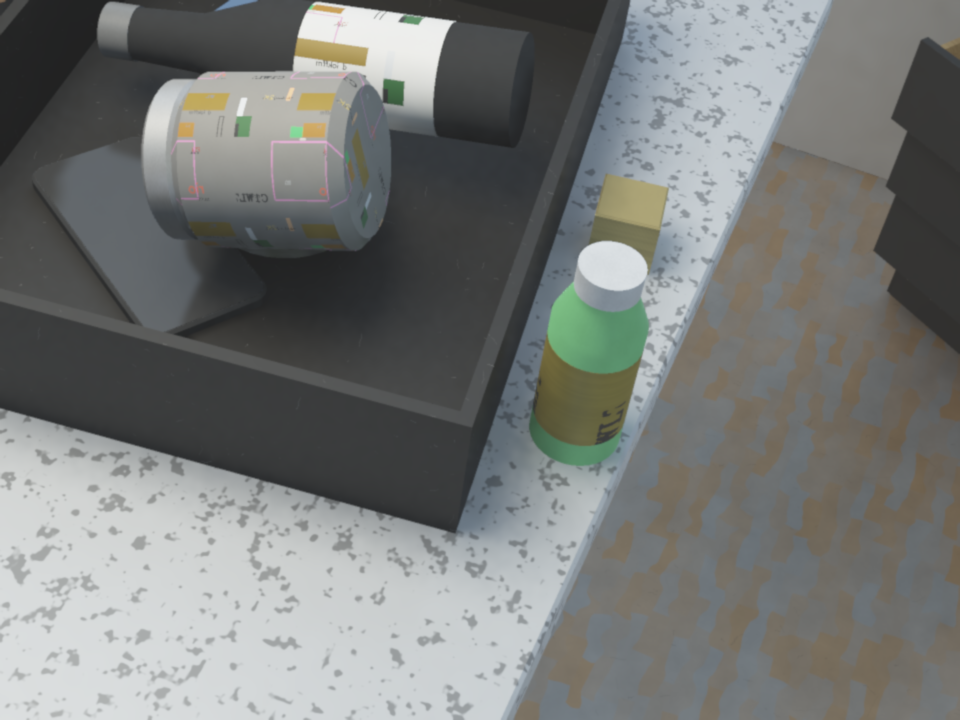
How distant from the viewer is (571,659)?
5.732ft

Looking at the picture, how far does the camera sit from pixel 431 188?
0.844 meters

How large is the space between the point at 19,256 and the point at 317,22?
0.193 meters

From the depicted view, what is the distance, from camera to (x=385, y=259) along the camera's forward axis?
803 millimetres

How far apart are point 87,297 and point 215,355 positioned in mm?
143

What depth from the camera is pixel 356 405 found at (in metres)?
0.647

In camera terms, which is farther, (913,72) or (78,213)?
(913,72)

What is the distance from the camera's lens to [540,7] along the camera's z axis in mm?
953

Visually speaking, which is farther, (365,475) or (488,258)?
(488,258)

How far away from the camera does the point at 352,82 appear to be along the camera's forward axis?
69.8 centimetres

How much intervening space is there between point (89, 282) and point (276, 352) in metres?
0.104

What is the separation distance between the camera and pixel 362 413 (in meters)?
0.650

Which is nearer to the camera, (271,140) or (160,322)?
(271,140)

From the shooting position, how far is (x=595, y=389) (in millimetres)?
686

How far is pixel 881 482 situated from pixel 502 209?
1.262m

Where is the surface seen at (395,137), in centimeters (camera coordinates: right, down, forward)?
(-4.8, -12.6, 87.0)

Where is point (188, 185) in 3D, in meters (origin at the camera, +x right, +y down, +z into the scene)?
(-0.132, -0.079, 0.696)
